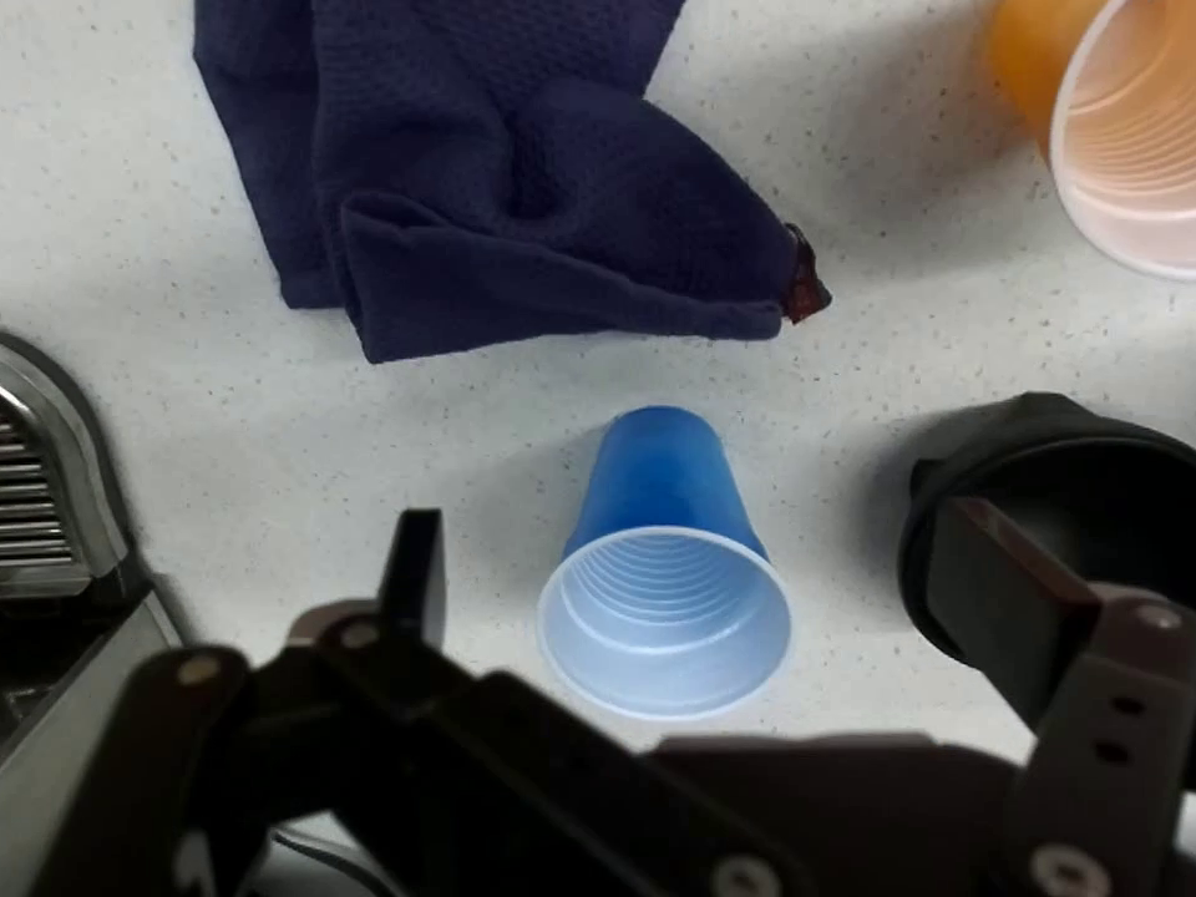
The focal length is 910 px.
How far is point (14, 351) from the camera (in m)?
0.436
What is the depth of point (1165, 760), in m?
0.084
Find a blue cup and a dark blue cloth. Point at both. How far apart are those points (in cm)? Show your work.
Blue cup: at (662, 608), depth ≈ 36.0 cm
Dark blue cloth: at (495, 207), depth ≈ 33.4 cm
Offset in the image plane ≈ 16.5 cm
Depth offset = 36.0 - 33.4 = 2.6 cm
Straight-line distance = √(offset in the image plane² + depth offset²) = √(16.5² + 2.6²) = 16.7 cm
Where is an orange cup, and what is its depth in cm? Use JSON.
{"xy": [1154, 85], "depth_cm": 30.0}
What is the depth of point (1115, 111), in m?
0.309
